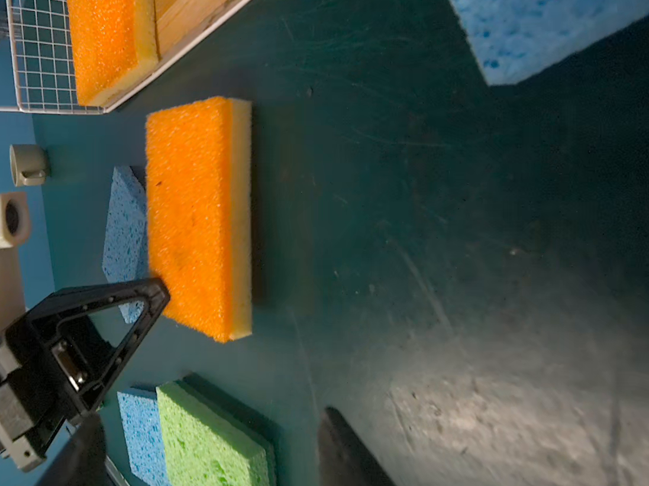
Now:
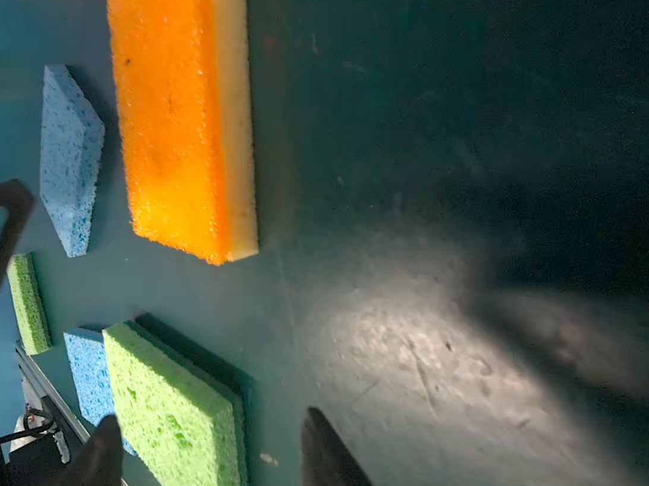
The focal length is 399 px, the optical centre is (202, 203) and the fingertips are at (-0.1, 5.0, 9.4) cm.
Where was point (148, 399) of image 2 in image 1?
[196, 448]
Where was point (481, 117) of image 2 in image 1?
[414, 239]
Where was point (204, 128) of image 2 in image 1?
[219, 243]
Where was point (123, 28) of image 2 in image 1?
[158, 160]
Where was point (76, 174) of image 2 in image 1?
[136, 254]
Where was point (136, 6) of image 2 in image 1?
[170, 148]
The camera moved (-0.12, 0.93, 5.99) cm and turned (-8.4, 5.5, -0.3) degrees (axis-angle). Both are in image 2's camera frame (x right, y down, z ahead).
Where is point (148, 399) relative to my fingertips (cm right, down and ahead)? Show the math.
Same point in image 1: (196, 448)
Lens distortion: small, but non-square pixels can throw off triangulation
Depth ≈ 22.5 cm
Right of the camera ≈ -3.1 cm
Down from the camera ≈ 10.4 cm
Offset = (right, down, depth) - fingertips = (-3.1, 10.4, 22.5) - (-0.1, 5.0, 9.4) = (-3.0, 5.4, 13.1) cm
Would closing now pinch that exact spot? no
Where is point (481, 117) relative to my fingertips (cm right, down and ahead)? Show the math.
Same point in image 1: (414, 239)
Lens distortion: small
Corrected for the turn = (414, 239) rotated by (8.4, -5.5, 0.3) degrees = (367, 181)
Shift in x = 367 - 481 = -114 px
Pixels from centre = 367 - 202 = 165 px
Depth = (focal length · move right - pixels from centre · move ahead) / shift = (399 · (-0.12) - 165 · 5.99) / (-114) = (-47.88 - 988.35) / (-114) = -1036.23 / (-114) = 9.1 cm
Right of the camera ≈ 6.4 cm
Down from the camera ≈ -1.8 cm
Offset = (right, down, depth) - fingertips = (6.4, -1.8, 9.1) - (-0.1, 5.0, 9.4) = (6.5, -6.8, -0.3) cm
Would closing now pinch that exact spot? no
